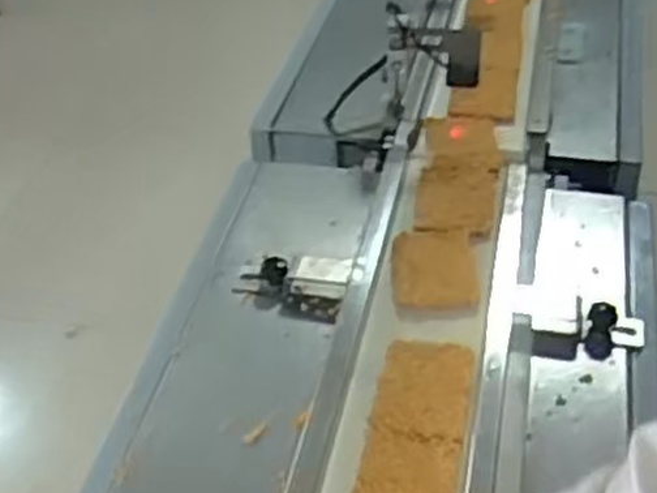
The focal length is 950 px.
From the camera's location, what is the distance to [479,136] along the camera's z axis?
923 mm

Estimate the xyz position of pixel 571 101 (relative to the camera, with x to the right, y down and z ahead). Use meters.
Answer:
(0.246, -0.147, 0.955)

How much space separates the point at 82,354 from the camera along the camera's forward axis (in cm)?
177.0

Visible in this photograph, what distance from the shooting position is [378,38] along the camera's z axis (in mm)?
1200

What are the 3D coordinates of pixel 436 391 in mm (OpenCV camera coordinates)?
(79, 107, 693)

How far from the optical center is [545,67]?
3.233 feet

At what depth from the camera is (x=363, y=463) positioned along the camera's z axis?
0.643m

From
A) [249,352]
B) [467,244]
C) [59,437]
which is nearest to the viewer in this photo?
[249,352]

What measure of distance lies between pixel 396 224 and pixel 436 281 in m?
0.067

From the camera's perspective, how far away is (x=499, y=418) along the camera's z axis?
675 mm

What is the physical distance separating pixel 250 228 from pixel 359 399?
0.214 m

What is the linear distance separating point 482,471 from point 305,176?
1.184 ft

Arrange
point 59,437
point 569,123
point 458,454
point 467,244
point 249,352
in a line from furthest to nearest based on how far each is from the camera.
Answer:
1. point 59,437
2. point 569,123
3. point 467,244
4. point 249,352
5. point 458,454

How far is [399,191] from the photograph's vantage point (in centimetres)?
84.5

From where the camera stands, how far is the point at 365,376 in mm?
711

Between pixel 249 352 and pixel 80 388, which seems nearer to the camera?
pixel 249 352

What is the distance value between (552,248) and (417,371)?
185mm

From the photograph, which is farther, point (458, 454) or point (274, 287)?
point (274, 287)

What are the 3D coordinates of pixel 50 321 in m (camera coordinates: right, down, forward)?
(-0.515, 0.139, 1.761)

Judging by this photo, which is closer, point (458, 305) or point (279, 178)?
point (458, 305)

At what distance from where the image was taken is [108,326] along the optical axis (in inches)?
72.33

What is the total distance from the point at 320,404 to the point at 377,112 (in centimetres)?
37.6

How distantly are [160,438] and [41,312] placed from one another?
1.195m
